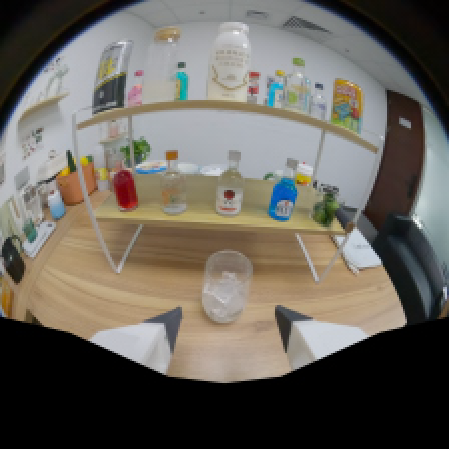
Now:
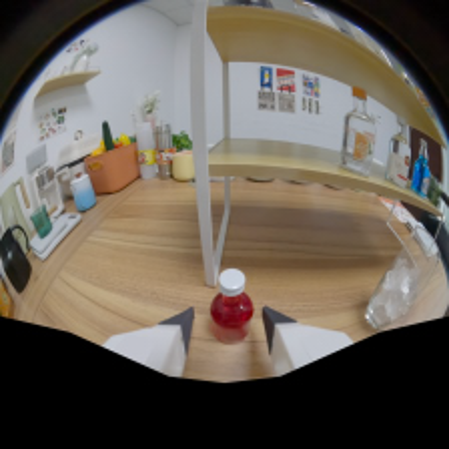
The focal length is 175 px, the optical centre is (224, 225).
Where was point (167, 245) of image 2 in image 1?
[102, 247]
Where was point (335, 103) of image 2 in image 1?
hidden
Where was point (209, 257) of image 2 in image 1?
[109, 257]
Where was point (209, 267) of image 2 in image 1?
[112, 262]
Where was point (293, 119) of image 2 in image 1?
[252, 121]
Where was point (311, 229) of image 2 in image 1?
[198, 238]
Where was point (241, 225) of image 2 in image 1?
[148, 234]
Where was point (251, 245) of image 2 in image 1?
[148, 249]
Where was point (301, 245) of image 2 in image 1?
[182, 250]
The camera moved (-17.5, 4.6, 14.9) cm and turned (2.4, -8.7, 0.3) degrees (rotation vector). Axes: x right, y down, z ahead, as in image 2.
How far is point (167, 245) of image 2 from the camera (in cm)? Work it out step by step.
Match in image 1: (102, 247)
Lens distortion: too large to triangulate
Depth by eye ≈ 29.3 cm
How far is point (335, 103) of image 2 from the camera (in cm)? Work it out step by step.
Match in image 1: hidden, so can't triangulate
Depth by eye ≈ 128.9 cm
